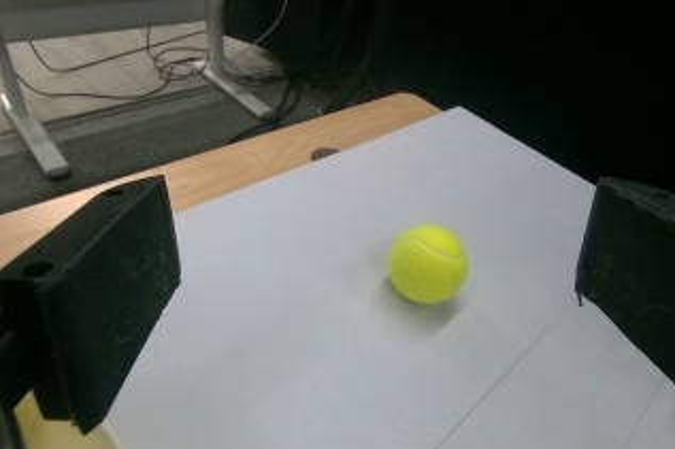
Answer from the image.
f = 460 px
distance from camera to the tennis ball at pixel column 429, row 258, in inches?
Roughly 14.3 in from the viewpoint.
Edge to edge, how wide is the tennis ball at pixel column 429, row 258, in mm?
Somewhere near 63 mm.
